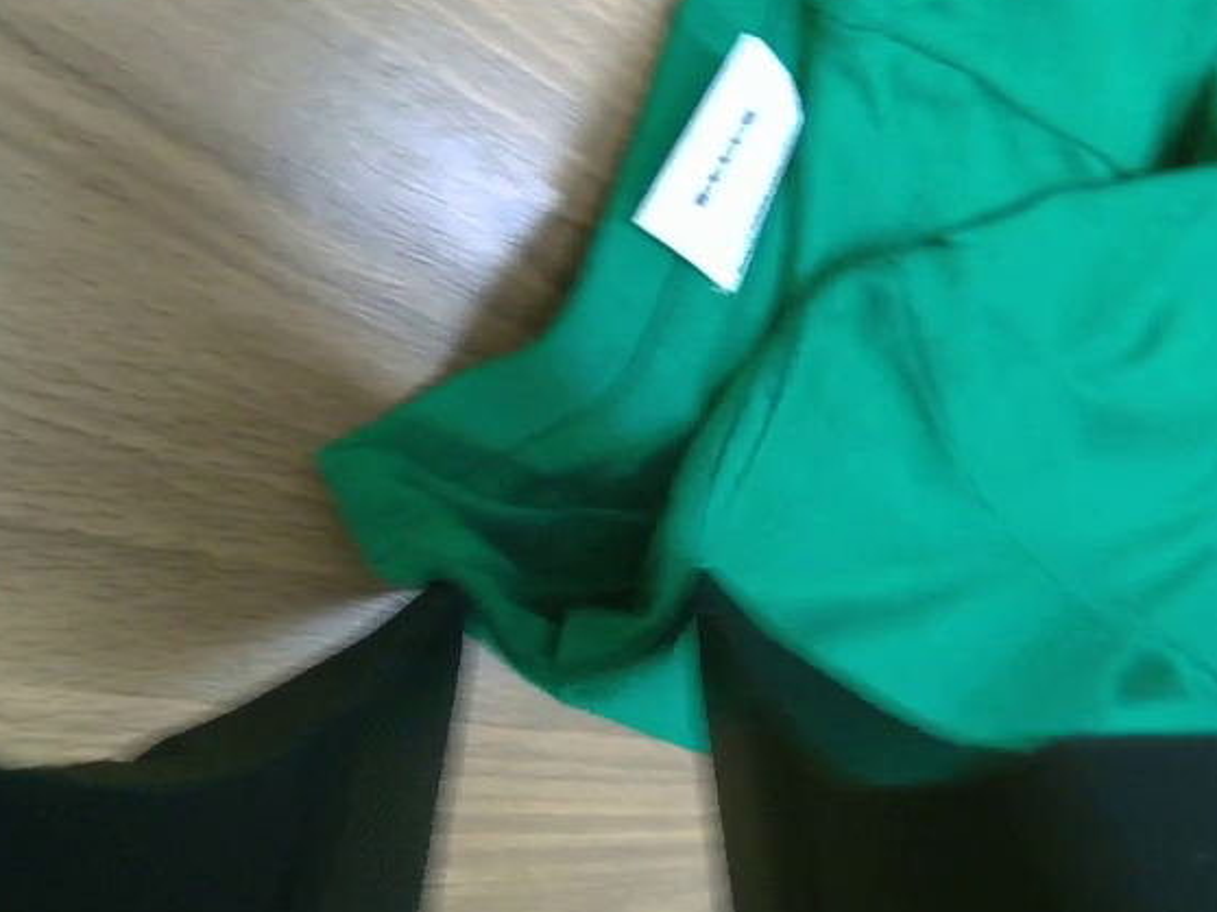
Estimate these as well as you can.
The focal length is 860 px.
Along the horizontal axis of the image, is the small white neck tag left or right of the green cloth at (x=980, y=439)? left
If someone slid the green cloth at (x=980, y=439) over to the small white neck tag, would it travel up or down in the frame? up
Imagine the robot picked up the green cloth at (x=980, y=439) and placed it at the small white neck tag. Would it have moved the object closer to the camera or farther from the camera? closer
